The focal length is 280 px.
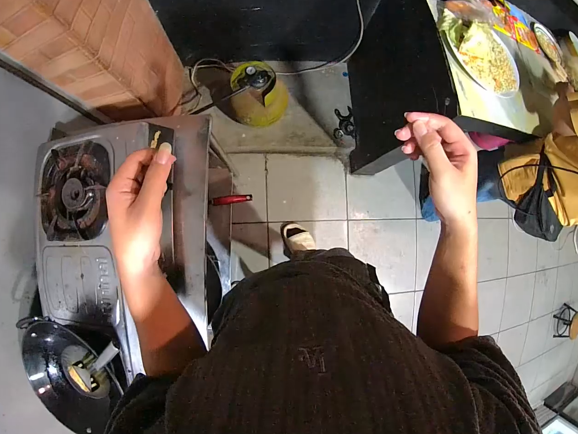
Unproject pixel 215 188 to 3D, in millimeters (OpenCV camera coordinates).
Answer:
(-341, -133, 1281)

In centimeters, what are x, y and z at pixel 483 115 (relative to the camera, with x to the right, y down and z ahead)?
(48.3, -26.0, 54.6)

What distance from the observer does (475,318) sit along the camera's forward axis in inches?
12.03

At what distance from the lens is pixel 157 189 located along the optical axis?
23.9cm

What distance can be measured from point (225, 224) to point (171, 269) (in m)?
0.69

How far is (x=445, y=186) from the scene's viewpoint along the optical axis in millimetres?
259

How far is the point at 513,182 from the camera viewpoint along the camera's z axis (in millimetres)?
654

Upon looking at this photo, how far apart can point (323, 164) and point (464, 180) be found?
1212 mm

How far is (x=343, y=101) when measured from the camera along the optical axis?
54.06 inches

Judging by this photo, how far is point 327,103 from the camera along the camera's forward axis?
53.97 inches

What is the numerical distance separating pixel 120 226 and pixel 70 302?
46.4 cm

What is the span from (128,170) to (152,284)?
0.12m

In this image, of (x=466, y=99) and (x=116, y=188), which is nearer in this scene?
(x=116, y=188)

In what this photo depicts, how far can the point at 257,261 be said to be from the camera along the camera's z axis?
1.42m

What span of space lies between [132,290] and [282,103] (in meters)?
1.11

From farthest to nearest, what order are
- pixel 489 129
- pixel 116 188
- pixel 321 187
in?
pixel 321 187
pixel 489 129
pixel 116 188

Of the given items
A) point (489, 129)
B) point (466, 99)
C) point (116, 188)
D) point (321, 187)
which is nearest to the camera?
point (116, 188)

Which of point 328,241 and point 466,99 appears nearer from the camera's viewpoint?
point 466,99

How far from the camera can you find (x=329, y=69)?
1348 mm

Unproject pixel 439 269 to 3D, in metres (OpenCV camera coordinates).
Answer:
(0.194, 0.063, 0.321)

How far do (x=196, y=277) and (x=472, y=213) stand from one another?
577mm

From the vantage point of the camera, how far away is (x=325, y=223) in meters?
1.46
